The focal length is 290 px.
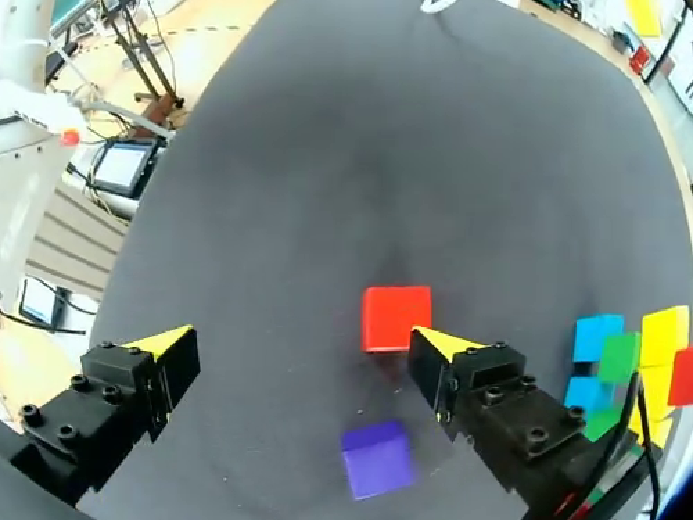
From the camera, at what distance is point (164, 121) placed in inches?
42.49

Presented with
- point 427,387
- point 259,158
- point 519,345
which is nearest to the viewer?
point 427,387

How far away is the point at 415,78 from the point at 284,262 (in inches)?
7.49

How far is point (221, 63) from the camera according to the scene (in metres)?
1.232

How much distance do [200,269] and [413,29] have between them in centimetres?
31.1

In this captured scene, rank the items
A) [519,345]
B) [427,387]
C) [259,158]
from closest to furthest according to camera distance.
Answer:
[427,387] < [519,345] < [259,158]

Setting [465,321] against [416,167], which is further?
[416,167]

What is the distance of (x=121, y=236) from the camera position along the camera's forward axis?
443 millimetres

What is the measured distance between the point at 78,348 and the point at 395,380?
0.836 m

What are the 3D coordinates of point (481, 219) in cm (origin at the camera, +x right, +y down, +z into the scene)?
(9.0, -2.4, 17.8)

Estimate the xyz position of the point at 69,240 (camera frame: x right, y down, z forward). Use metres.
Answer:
(-0.437, -0.016, 0.312)

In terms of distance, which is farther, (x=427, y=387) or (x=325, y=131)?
(x=325, y=131)

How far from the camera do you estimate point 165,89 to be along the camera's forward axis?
3.367 feet

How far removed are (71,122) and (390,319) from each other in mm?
404

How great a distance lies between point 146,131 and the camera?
0.936 metres

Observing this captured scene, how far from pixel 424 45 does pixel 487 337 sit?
0.884 ft

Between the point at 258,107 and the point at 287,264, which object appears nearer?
the point at 287,264

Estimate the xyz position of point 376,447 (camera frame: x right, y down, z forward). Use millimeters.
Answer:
(16, 85, 113)

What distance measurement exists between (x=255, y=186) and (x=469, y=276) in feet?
0.479

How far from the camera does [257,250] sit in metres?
0.168

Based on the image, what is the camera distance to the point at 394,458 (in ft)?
0.365

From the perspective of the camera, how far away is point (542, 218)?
0.181 m

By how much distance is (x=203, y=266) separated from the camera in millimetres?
163
